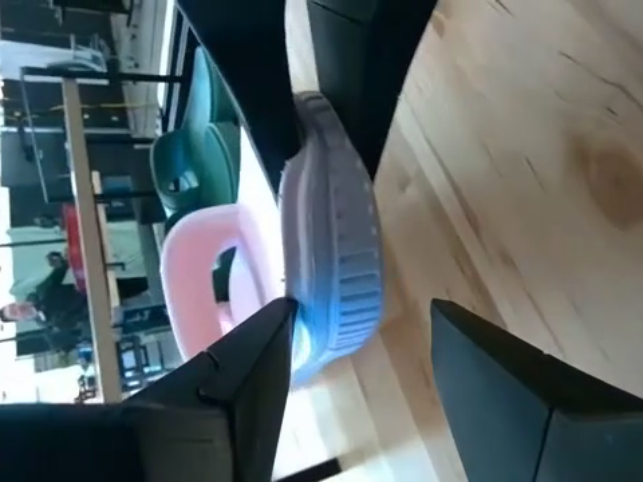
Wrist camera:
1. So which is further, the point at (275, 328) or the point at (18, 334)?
The point at (18, 334).
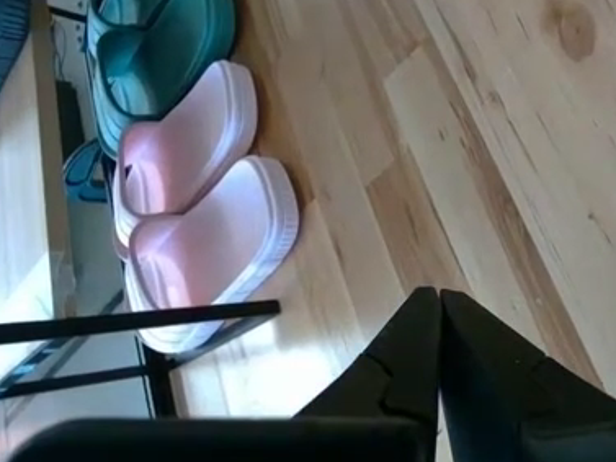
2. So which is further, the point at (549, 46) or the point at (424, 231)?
The point at (424, 231).
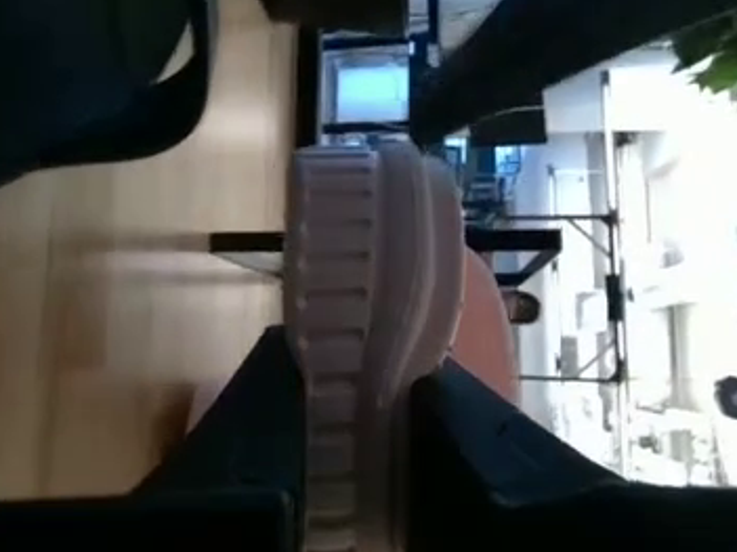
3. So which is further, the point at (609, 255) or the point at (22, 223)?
The point at (609, 255).
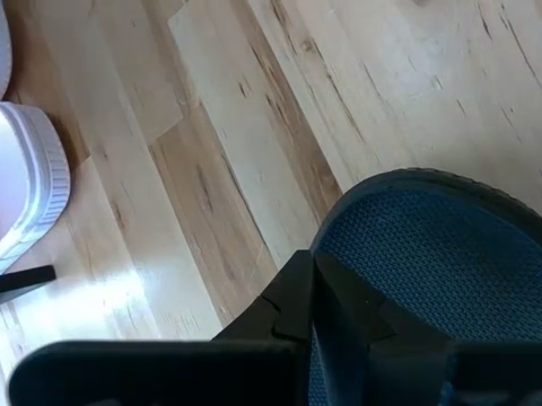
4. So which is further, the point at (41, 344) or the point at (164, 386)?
The point at (41, 344).
